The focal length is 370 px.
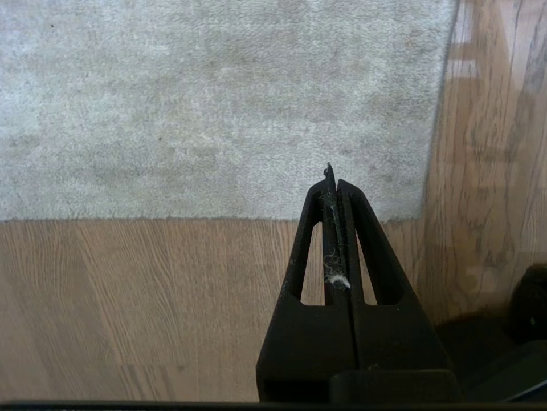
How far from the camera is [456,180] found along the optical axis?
46.4 cm

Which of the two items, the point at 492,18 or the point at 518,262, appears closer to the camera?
the point at 492,18

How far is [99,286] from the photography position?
0.589 m

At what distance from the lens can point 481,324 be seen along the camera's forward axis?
1.721ft

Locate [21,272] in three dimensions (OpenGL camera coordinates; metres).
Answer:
(-0.392, -0.105, -0.604)

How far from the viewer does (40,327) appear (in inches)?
25.58

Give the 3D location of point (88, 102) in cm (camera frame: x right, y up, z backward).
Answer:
(-22.1, 12.3, -46.1)

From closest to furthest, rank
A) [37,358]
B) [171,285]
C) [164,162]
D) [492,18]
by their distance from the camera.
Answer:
[492,18] → [164,162] → [171,285] → [37,358]

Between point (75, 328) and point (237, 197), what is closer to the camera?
point (237, 197)

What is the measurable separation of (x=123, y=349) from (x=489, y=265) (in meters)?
0.602

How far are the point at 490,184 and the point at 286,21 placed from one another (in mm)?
325

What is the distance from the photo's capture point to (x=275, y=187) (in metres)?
0.475

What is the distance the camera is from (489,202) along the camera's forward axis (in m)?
0.471

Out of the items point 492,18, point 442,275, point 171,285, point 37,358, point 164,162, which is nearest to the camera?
point 492,18

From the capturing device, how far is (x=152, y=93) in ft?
1.468

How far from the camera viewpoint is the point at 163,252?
0.547 meters

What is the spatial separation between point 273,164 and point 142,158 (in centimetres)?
16.8

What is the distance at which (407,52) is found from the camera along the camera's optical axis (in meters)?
0.396

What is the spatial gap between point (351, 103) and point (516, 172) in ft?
0.782

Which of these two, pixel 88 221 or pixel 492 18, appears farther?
pixel 88 221

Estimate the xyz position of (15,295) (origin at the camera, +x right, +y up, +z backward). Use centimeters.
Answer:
(-41.8, -14.7, -62.7)

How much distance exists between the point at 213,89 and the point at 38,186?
0.282m

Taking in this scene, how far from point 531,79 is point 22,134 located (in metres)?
0.626
